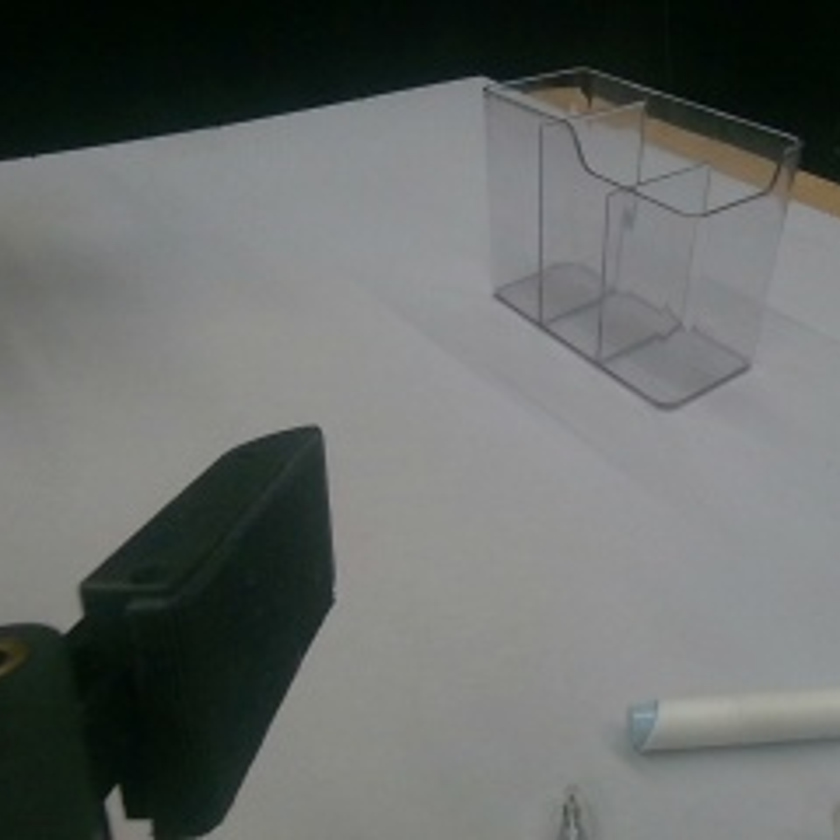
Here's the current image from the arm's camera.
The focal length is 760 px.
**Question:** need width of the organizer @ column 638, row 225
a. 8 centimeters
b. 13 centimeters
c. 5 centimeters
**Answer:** b.

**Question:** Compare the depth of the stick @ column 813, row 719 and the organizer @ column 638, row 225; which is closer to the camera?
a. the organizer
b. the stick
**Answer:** b.

